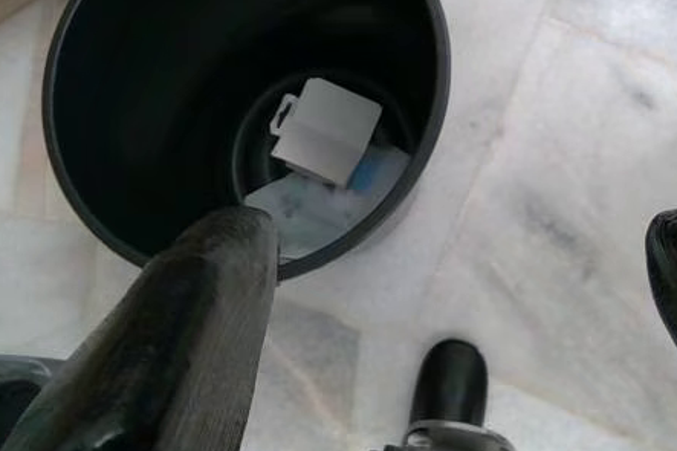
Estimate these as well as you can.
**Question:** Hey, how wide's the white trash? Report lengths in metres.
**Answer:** 0.103 m

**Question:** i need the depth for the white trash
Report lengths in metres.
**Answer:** 0.668 m

